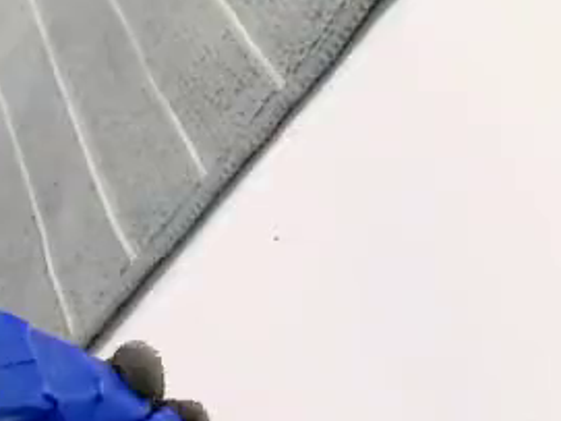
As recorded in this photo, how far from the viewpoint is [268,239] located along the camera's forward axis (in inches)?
7.10

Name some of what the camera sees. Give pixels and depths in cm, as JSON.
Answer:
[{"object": "towel", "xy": [73, 57], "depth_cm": 26.8}]

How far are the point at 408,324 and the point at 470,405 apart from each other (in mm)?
18

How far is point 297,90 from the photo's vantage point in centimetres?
18.9

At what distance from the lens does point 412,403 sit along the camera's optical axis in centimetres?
14.4

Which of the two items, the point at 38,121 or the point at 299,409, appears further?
the point at 38,121

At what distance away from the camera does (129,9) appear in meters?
0.252

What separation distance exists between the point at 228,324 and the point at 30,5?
16.8 centimetres

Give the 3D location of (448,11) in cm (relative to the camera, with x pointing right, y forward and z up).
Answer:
(2.8, 16.6, 3.3)

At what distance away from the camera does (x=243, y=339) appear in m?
0.175

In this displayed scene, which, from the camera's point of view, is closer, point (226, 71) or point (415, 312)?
point (415, 312)

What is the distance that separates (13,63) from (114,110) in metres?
0.076

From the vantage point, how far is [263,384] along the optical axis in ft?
0.550

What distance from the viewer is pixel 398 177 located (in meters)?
0.162

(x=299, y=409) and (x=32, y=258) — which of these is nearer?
(x=299, y=409)

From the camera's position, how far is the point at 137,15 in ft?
0.810

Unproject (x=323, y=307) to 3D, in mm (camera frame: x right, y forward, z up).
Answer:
(8, 164, -17)

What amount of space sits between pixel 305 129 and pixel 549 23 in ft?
0.166
